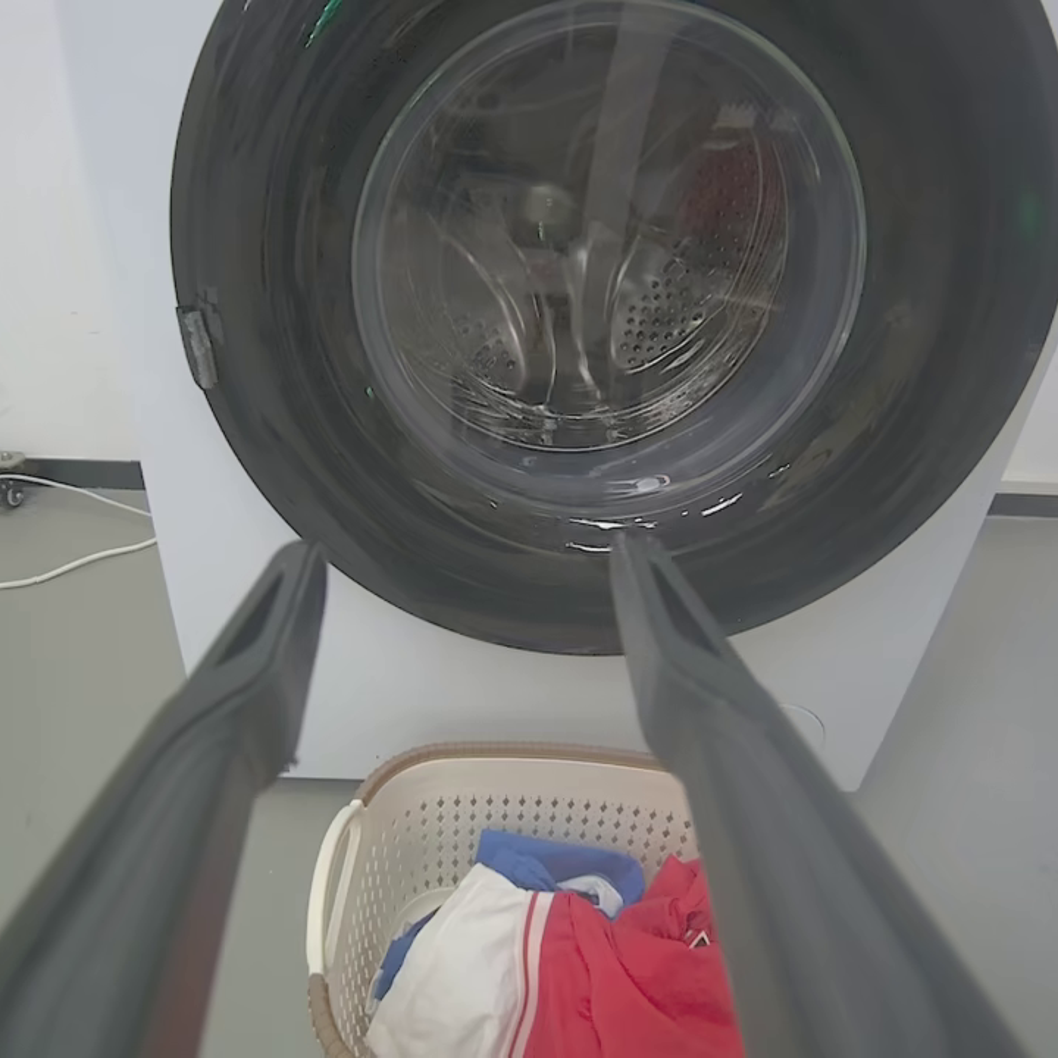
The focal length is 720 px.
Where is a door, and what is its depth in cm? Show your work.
Location: (961, 294)
Opposite edges: (180, 327), (1048, 327)
Span in pixels = 1048 − 180 = 868 px
True span ≈ 48.3 cm
Depth = focal length × true span ÷ span in pixels = 720 × 48.3 ÷ 868 = 40.1 cm
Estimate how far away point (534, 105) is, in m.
0.414
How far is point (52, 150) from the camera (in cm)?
92.0
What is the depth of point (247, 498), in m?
0.508
